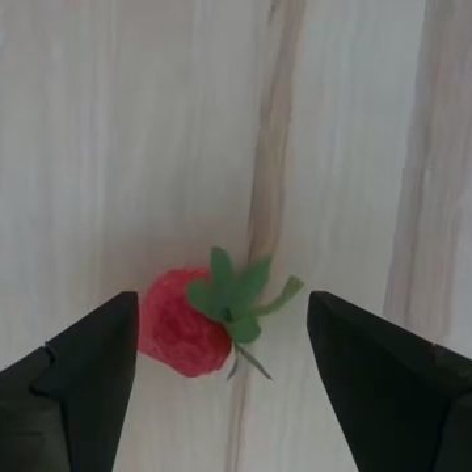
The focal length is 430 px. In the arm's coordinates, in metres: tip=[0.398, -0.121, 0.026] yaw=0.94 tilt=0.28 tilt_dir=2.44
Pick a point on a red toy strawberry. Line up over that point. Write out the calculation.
Red toy strawberry: at (184, 337)
Where the gripper would land: (219, 296)
Error right in the picture ≈ -0.012 m
Error up in the picture ≈ -0.011 m
Picture right, in the arm's axes = (cos(yaw), sin(yaw)) = (cos(0.94), sin(0.94)) = (0.590, 0.808)
Picture up, in the arm's axes = (-sin(yaw), cos(yaw)) = (-0.808, 0.590)
Move = error right × picture right + error up × picture up = -0.012 × (0.590, 0.808) + (-0.011) × (-0.808, 0.590) = (0.002, -0.016) m
Target = tip + move = (0.398, -0.121) + (0.002, -0.016) = (0.400, -0.137) m
Length of the move = √(0.002² + (-0.016)²) = 0.016 m
Lined up already (within 0.02 m)? 0.016 < 0.02, so yes
